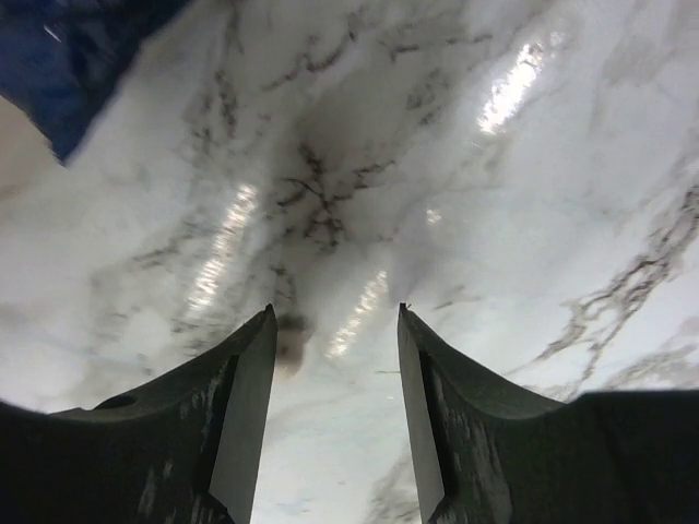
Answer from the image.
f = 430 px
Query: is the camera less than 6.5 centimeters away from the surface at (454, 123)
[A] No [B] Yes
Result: A
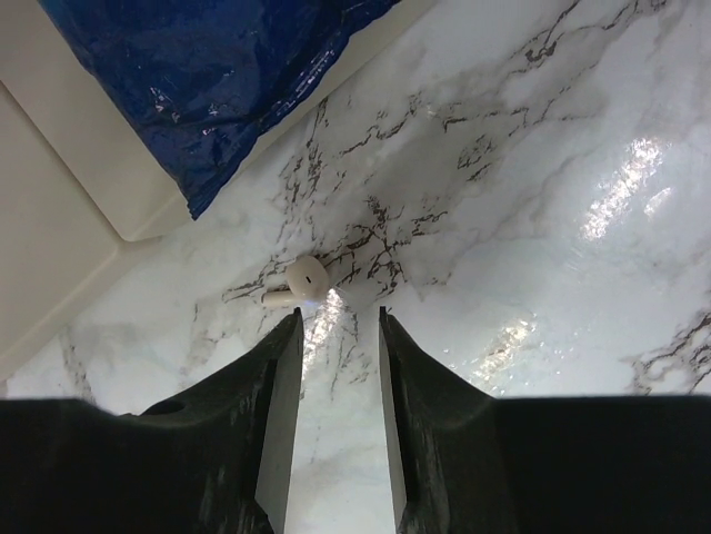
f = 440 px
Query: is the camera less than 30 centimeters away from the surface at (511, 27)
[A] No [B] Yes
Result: B
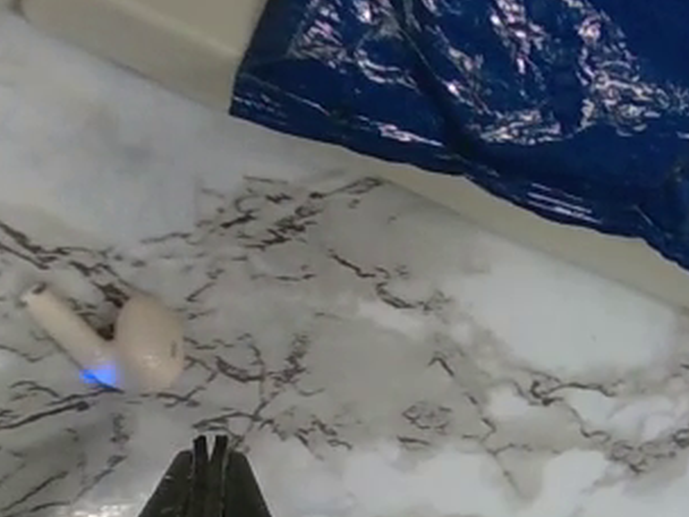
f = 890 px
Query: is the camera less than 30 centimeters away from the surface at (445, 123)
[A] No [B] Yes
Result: B
